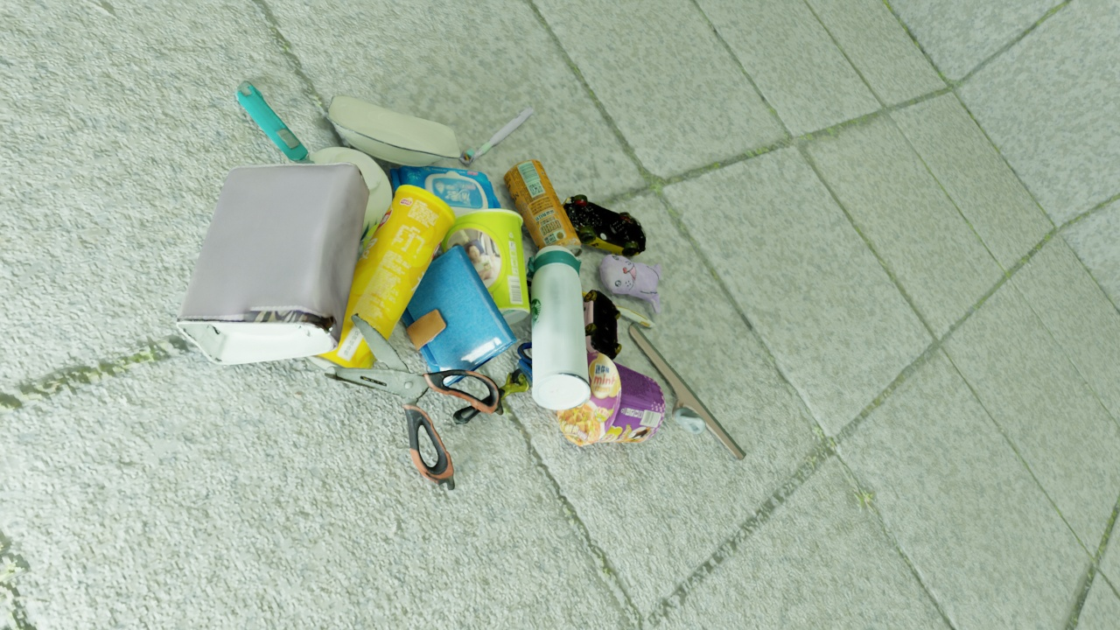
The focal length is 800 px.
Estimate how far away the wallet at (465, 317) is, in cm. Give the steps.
Opposite edges: (430, 264), (488, 361)
Actual size across the view ~ 12.9 cm
Apparent size = sqrt((488 - 430)**2 + (361 - 264)**2) = 113 px
Depth = focal length * actual size / apparent size = 800 * 12.9 / 113 = 91.3 cm
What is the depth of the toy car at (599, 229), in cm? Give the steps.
Opposite edges: (563, 208), (646, 241)
Actual size across the view ~ 12.9 cm
Apparent size = sqrt((646 - 563)**2 + (241 - 208)**2) = 89 px
Depth = focal length * actual size / apparent size = 800 * 12.9 / 89 = 116.0 cm
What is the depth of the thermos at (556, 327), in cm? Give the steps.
Opposite edges: (559, 245), (561, 410)
Actual size across the view ~ 20.2 cm
Apparent size = sqrt((561 - 559)**2 + (410 - 245)**2) = 165 px
Depth = focal length * actual size / apparent size = 800 * 20.2 / 165 = 97.9 cm
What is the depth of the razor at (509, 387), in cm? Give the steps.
Opposite edges: (455, 422), (531, 360)
Actual size across the view ~ 11.5 cm
Apparent size = sqrt((531 - 455)**2 + (422 - 360)**2) = 98 px
Depth = focal length * actual size / apparent size = 800 * 11.5 / 98 = 93.9 cm
